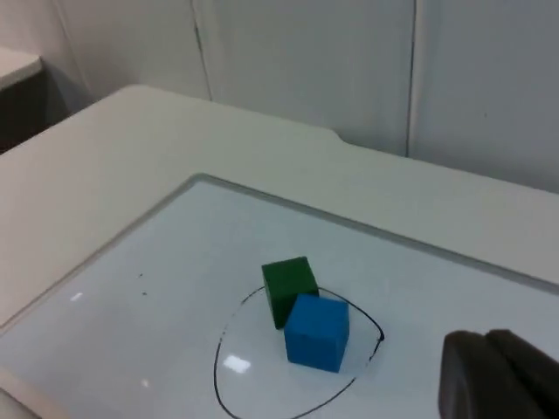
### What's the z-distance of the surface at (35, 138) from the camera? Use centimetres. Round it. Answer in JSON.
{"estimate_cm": 96}

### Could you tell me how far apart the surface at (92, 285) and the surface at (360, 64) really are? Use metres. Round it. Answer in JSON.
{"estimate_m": 0.48}

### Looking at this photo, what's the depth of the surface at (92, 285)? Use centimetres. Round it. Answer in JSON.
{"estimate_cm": 64}

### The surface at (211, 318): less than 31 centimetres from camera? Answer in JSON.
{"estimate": false}

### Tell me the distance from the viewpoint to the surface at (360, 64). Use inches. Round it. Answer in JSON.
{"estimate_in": 31}

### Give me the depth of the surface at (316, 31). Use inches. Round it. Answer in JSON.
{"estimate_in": 31}

